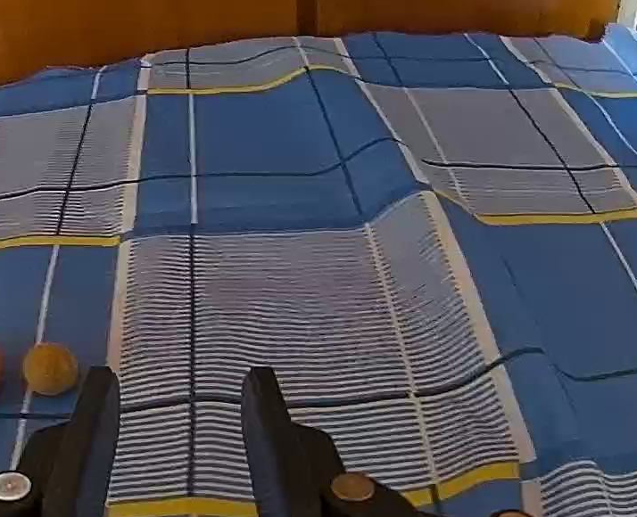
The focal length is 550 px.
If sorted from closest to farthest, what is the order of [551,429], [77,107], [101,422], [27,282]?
[101,422]
[551,429]
[27,282]
[77,107]

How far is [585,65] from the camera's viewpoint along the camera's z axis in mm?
466

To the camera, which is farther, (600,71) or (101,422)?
(600,71)

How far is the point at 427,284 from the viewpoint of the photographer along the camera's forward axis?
260 mm

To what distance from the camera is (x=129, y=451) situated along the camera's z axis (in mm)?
199

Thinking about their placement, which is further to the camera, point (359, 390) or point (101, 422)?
point (359, 390)

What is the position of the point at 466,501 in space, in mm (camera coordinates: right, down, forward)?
(61, 91, 192)

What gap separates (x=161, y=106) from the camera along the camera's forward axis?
14.90 inches

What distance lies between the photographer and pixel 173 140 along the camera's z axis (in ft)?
1.15

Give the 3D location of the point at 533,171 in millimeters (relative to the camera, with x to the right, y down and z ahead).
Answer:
(148, -55, 348)

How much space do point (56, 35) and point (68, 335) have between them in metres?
0.33

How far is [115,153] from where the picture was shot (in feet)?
1.11

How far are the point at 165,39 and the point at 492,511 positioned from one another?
449 millimetres

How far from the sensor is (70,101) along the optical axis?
1.263 feet

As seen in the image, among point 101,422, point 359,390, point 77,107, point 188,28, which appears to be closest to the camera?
point 101,422

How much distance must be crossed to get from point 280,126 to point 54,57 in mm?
247

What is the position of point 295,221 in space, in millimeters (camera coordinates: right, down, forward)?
(-12, -20, 302)

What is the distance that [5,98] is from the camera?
390mm

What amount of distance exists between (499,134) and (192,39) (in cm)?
28.2

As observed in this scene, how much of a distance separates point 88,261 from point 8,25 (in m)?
0.29

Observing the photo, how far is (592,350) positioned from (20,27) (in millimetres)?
501

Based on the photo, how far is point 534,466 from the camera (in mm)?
192

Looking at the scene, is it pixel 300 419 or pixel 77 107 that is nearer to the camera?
pixel 300 419
